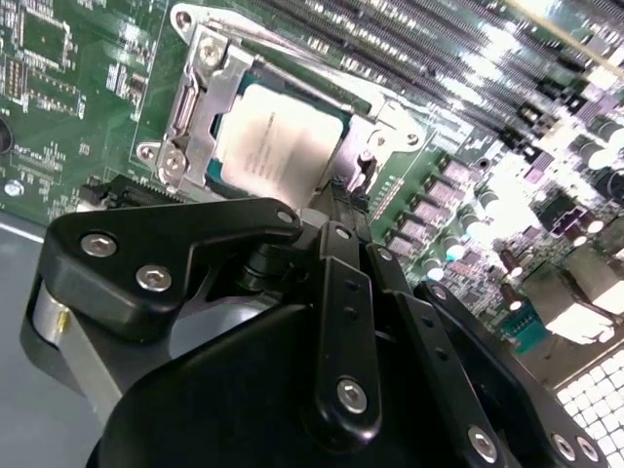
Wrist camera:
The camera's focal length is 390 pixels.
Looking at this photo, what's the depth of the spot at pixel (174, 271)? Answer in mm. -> ~75 millimetres
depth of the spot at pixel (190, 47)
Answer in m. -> ~0.134 metres
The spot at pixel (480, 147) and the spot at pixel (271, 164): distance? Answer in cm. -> ~8.3 centimetres
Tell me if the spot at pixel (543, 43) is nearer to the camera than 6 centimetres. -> no
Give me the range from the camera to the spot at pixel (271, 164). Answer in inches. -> ~6.1 inches
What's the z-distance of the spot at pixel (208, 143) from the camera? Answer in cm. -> ~15.2 centimetres
